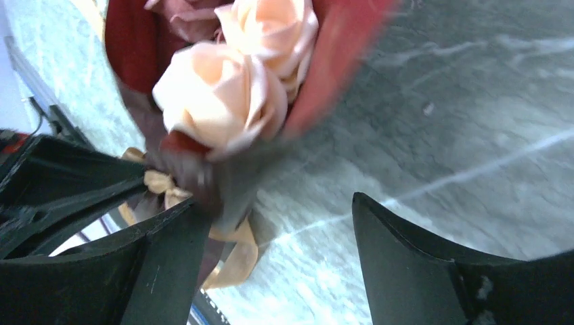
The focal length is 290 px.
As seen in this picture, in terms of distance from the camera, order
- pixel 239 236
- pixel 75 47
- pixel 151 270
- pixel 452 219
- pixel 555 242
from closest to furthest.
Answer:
pixel 151 270 < pixel 555 242 < pixel 452 219 < pixel 239 236 < pixel 75 47

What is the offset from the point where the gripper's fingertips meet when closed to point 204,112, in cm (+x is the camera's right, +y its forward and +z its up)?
(-3.2, -2.5, 3.9)

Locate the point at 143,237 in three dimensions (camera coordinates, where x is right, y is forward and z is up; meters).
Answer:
(-0.044, 0.085, -0.022)

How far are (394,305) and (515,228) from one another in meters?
0.075

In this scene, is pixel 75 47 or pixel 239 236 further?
pixel 75 47

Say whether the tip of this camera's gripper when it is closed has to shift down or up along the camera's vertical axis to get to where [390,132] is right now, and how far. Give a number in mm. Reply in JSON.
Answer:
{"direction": "up", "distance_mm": 33}

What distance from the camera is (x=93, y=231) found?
579mm

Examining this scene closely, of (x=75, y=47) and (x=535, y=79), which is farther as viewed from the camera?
(x=75, y=47)

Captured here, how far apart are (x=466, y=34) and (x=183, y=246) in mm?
134

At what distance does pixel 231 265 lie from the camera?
9.81 inches

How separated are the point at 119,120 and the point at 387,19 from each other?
342 mm

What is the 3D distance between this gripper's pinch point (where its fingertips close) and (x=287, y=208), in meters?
0.067

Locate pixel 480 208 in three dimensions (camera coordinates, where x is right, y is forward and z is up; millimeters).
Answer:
(84, 130, -21)

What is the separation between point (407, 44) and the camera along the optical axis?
0.126 meters

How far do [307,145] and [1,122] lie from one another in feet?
2.688

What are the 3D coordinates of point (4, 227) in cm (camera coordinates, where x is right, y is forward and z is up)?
(-16.8, 17.0, -3.9)

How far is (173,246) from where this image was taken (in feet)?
0.330

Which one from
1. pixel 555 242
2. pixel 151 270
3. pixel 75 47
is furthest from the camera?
pixel 75 47

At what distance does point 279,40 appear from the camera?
0.127 m

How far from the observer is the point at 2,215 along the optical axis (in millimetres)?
174

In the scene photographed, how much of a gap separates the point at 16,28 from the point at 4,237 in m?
0.529

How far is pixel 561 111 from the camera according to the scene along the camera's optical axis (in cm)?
10.2

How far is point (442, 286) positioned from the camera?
0.060 metres

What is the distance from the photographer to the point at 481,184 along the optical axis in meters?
0.126

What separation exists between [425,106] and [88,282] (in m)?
0.133

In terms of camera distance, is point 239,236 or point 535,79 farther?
point 239,236

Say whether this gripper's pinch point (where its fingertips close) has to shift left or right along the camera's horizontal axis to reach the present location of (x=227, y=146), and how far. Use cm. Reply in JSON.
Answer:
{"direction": "left", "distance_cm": 2.3}
